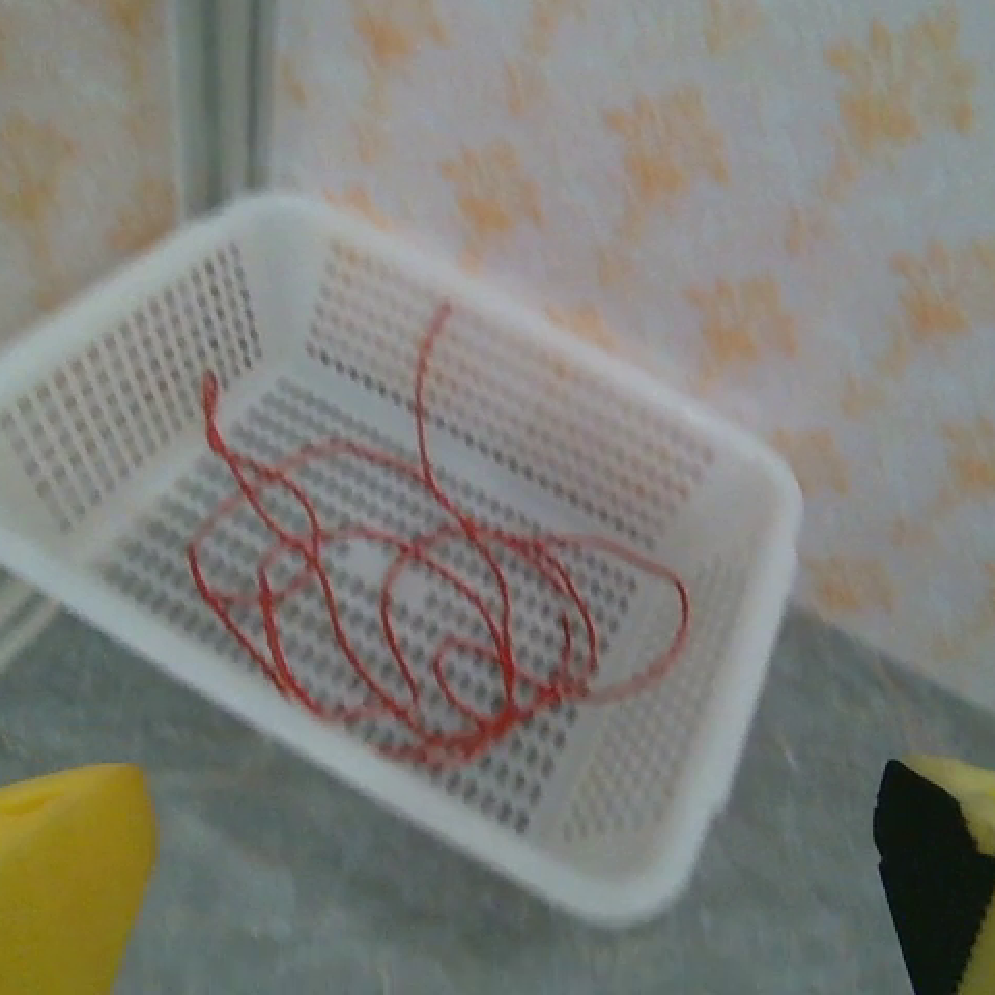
the white basket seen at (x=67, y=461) approach depth from the gripper tips (m) = 0.28
the white basket left-right relation to gripper = left
